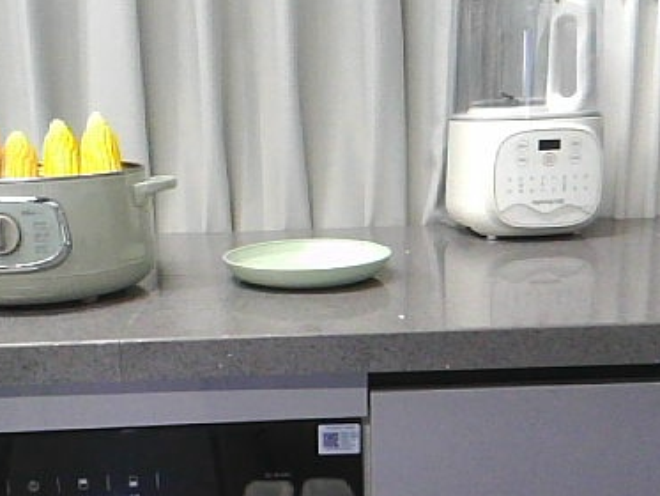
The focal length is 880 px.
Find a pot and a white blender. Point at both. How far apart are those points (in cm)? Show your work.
Pot: pixel (29, 240), depth ≈ 86.8 cm
White blender: pixel (524, 119), depth ≈ 119.9 cm
Gap in the image plane ≈ 60.4 cm
Depth gap = 119.9 - 86.8 = 33.1 cm
Total distance = √(gap in the image plane² + depth gap²) = √(60.4² + 33.1²) = 68.9 cm
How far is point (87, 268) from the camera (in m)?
0.90
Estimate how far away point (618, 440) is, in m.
0.84
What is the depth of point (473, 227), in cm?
127.5
